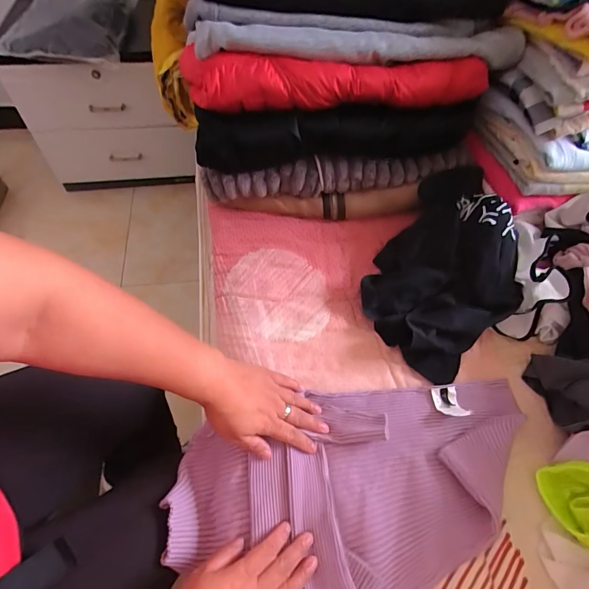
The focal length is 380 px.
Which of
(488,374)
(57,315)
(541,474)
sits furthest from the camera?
(488,374)

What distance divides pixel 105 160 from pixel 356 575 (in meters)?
1.396

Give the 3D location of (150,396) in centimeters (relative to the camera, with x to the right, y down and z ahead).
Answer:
(-23.9, 16.9, 62.3)

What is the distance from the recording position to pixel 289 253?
0.673 m

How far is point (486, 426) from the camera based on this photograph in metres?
0.474

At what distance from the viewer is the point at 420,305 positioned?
1.885 ft

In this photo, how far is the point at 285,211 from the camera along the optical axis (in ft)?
2.368

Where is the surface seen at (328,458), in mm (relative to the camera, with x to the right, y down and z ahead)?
(42, 204, 467)

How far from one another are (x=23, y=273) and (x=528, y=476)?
1.903ft

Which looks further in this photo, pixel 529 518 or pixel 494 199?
pixel 494 199

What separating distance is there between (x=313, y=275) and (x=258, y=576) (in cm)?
41.7

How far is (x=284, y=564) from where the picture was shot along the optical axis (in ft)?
1.294

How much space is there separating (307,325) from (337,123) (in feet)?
1.050

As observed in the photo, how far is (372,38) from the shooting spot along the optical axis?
21.93 inches

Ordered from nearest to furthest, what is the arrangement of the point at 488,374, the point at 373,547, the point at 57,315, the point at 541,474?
the point at 57,315
the point at 373,547
the point at 541,474
the point at 488,374

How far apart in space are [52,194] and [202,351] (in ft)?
4.387

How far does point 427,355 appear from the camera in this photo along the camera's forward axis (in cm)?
53.3

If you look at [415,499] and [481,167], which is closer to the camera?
[415,499]

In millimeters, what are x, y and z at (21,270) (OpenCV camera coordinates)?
(-182, -16, 250)

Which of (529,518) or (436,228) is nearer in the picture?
(529,518)

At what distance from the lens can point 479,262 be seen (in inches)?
22.12

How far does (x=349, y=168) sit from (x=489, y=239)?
25.3 centimetres

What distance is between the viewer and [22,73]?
3.701 ft
